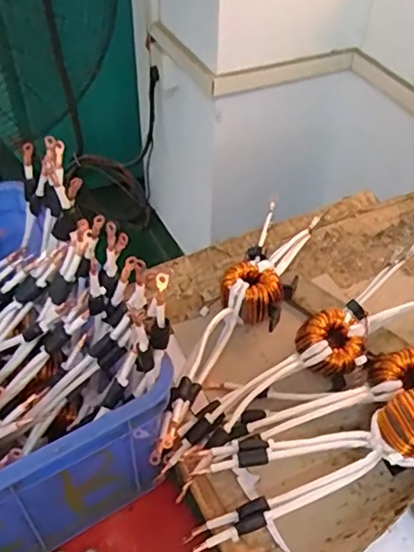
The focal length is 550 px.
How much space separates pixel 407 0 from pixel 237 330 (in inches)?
35.14

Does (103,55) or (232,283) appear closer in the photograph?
(232,283)

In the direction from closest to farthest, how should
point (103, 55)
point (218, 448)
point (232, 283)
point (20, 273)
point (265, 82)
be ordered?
point (218, 448), point (20, 273), point (232, 283), point (265, 82), point (103, 55)

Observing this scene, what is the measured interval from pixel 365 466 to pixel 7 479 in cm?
35.6

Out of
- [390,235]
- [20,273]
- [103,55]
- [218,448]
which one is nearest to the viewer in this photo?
[218,448]

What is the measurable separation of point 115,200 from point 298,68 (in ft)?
3.398

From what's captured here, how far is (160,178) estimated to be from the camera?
6.490 ft

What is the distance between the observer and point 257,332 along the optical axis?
31.24 inches

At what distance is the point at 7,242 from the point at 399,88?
988mm

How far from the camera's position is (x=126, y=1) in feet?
5.620

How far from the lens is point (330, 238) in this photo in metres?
0.926

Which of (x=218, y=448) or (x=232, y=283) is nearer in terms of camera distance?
(x=218, y=448)

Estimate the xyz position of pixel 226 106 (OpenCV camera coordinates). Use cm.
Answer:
(4.9, -40.3, 134.8)

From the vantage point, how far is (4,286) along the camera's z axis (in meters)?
0.699

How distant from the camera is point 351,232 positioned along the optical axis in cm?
94.4

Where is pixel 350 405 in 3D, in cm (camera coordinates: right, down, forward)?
(17.3, 15.6, 64.6)

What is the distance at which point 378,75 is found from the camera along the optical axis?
1.330m

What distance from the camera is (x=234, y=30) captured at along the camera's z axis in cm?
125.3

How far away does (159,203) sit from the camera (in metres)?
2.056

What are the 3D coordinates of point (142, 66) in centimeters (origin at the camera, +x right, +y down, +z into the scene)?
(-18.4, -59.9, 164.3)

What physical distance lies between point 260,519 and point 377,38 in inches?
46.19

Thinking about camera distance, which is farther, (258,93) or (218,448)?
(258,93)

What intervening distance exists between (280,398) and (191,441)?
0.136 meters
